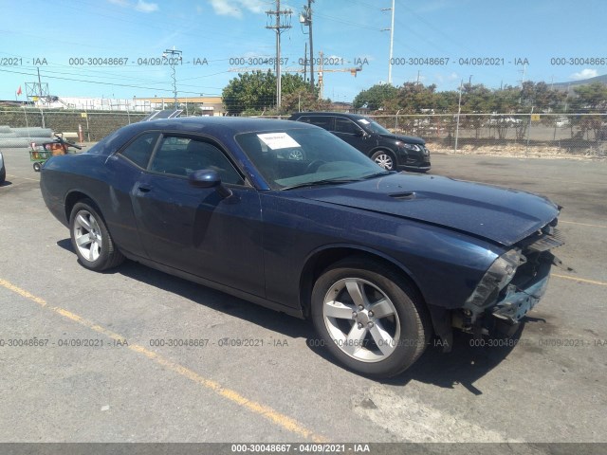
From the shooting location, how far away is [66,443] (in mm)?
2400

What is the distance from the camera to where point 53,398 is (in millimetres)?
2771

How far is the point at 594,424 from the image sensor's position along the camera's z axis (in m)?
2.50

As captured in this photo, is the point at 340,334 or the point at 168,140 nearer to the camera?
the point at 340,334

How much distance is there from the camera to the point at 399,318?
2.73 meters

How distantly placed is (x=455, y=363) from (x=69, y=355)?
2.74m

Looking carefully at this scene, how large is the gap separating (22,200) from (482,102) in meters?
24.5

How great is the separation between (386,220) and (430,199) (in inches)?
20.3

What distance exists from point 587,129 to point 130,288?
2168cm

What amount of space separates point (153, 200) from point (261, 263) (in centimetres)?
126

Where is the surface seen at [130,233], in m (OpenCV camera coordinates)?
(-1.63, 0.06, 4.25)

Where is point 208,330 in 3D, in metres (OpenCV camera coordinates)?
(-0.76, 0.82, 3.61)

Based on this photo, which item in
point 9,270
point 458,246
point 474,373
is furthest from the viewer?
point 9,270

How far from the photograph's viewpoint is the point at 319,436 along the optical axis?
2436 millimetres

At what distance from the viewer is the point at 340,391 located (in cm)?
282

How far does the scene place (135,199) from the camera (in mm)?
4055

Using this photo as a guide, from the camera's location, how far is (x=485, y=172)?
13656 mm

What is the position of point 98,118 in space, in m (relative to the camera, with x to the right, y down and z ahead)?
(-14.43, -7.63, 31.70)

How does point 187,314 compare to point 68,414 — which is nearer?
point 68,414

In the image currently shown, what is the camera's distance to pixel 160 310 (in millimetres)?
3965

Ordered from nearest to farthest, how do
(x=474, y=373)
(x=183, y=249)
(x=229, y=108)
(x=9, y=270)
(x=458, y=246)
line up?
1. (x=458, y=246)
2. (x=474, y=373)
3. (x=183, y=249)
4. (x=9, y=270)
5. (x=229, y=108)

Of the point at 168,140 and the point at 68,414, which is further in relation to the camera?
the point at 168,140

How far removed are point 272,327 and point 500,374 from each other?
1.71 metres
